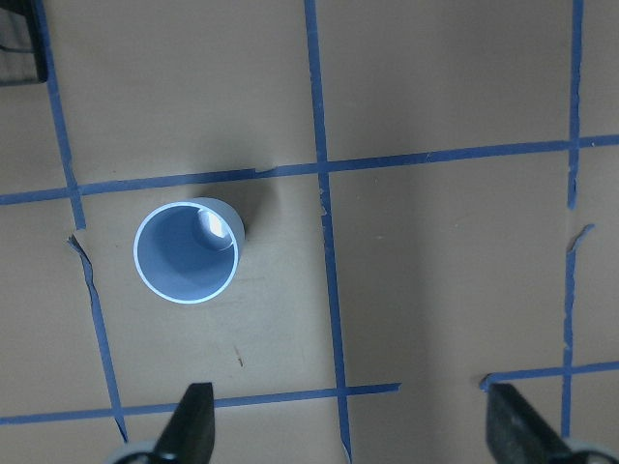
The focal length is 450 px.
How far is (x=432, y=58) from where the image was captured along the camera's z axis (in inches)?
15.82

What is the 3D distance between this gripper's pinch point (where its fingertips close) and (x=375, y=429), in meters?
0.37

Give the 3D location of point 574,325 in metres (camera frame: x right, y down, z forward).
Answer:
(0.269, 0.094, 0.460)

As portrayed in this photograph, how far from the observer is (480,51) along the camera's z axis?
1.317ft

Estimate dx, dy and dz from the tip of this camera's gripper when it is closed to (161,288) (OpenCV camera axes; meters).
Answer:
(-0.133, -0.014, 0.198)

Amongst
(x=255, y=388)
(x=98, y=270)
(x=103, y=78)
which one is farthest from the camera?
(x=255, y=388)

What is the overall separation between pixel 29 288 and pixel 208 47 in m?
0.29

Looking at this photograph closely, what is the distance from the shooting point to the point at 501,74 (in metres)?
0.41

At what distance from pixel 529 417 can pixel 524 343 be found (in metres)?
0.38

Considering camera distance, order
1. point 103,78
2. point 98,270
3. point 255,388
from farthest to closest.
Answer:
point 255,388
point 98,270
point 103,78

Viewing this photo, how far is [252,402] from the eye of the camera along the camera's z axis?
0.47m

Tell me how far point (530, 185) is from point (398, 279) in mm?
154

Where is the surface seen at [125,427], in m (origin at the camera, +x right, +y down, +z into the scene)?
(-0.199, 0.207, 0.478)

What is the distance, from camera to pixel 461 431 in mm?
489

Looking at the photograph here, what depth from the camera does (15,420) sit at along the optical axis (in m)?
0.47

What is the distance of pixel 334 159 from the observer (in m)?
0.42

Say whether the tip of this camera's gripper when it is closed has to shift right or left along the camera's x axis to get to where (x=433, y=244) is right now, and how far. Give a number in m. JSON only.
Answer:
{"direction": "right", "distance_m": 0.107}

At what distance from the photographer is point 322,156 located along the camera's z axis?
420 millimetres

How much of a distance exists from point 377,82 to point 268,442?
39.2 cm

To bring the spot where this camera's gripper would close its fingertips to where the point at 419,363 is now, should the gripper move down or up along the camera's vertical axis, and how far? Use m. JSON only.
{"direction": "down", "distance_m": 0.079}

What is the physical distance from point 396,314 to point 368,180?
5.53 inches

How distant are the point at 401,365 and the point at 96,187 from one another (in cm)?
35.4

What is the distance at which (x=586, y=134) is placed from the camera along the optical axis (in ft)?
1.37

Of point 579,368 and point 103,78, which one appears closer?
point 103,78

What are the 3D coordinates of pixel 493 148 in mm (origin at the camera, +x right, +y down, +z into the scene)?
(170, -80, 420)

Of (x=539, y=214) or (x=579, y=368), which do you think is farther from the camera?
(x=579, y=368)

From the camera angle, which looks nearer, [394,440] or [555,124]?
[555,124]
